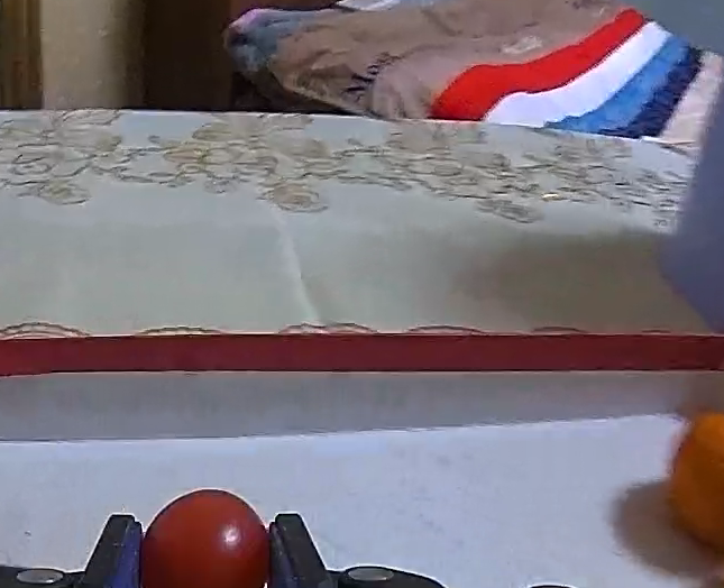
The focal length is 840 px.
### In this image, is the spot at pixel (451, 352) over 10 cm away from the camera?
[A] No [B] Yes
B

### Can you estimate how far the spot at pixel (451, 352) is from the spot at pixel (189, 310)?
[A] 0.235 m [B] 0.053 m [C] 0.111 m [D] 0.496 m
C

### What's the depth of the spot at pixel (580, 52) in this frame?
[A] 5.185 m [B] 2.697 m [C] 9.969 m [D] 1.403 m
D

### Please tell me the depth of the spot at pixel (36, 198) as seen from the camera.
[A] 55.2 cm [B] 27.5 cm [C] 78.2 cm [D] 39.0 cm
D

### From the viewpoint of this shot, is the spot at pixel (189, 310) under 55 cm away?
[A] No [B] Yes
B

